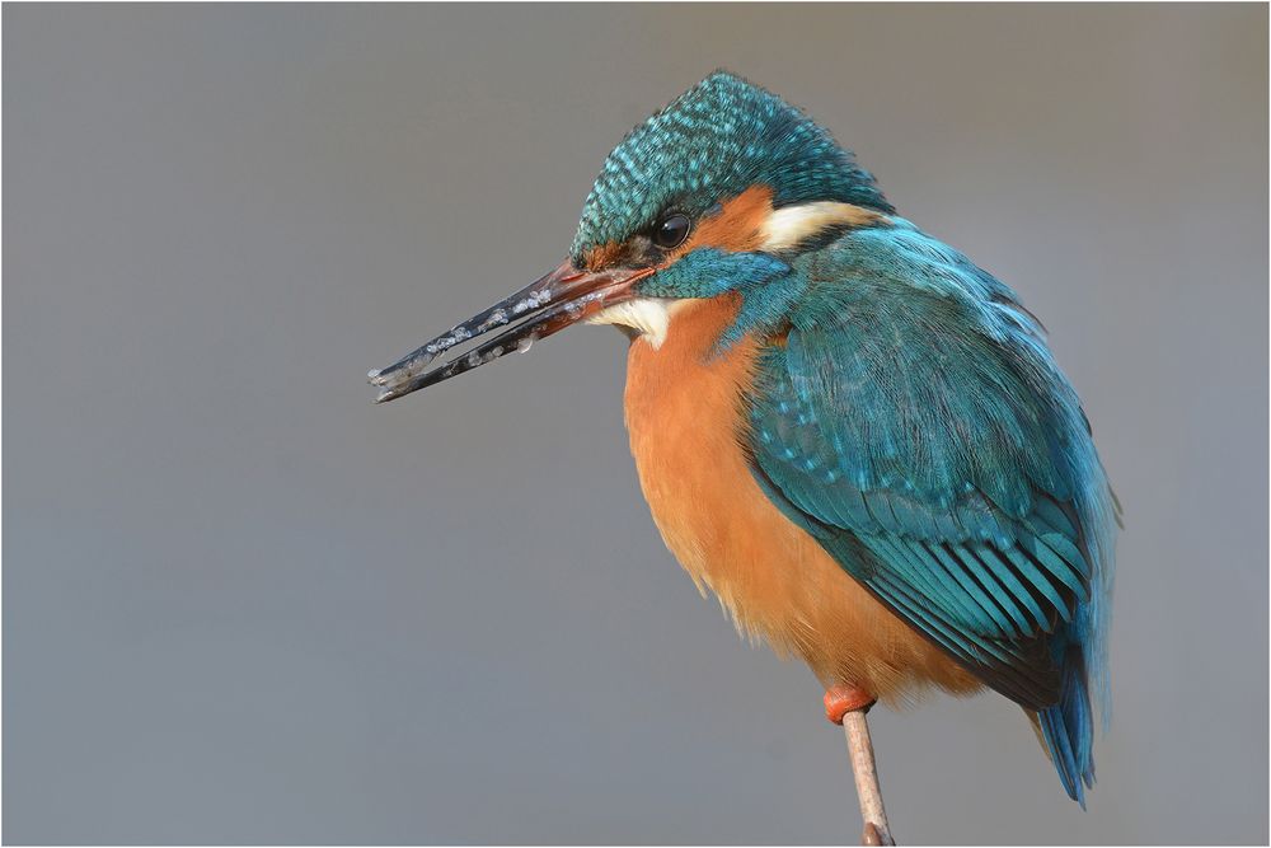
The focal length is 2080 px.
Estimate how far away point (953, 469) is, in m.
0.30
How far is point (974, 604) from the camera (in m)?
0.31
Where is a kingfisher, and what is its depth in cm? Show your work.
Pixel: (836, 417)
Endpoints: (603, 168), (1106, 717)
Apparent size = √((1106 − 603)² + (717 − 168)²) = 745 px
True size ≈ 11.2 cm
Depth = focal length × true size / apparent size = 2080 × 11.2 / 745 = 31.3 cm
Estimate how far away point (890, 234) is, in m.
0.32
